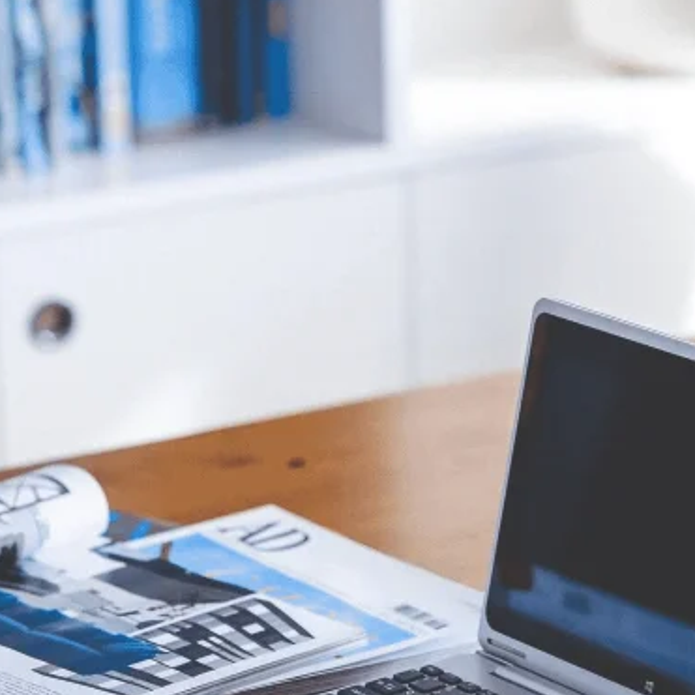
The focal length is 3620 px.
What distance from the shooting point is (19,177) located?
406 cm

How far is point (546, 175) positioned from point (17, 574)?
91.0 inches

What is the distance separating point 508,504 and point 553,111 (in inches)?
101

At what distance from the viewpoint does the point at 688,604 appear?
1.74m

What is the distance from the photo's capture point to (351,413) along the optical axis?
2.60 metres

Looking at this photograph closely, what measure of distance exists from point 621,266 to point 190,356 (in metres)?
0.66

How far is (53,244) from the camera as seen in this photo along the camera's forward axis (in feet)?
12.7

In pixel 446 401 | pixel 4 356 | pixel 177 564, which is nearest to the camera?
pixel 177 564

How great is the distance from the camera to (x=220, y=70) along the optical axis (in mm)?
4354

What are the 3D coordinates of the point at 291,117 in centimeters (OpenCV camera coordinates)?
(-7, -28, 445)

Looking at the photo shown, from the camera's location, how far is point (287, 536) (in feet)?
7.20

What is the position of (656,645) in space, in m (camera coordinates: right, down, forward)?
(0.15, 0.14, 1.76)

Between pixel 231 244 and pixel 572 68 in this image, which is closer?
pixel 231 244

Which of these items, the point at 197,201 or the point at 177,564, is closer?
the point at 177,564

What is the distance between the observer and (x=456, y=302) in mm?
4319

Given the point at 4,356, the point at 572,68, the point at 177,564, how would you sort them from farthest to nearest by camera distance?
the point at 572,68 > the point at 4,356 > the point at 177,564

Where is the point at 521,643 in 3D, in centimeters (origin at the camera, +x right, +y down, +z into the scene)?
(9, 15, 186)

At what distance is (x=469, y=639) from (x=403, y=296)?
7.53 feet

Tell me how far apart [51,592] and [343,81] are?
91.1 inches

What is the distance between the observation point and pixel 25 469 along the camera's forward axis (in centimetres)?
237

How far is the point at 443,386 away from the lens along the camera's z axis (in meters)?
2.69

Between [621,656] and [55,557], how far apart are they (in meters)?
0.46

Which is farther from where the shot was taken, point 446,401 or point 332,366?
point 332,366
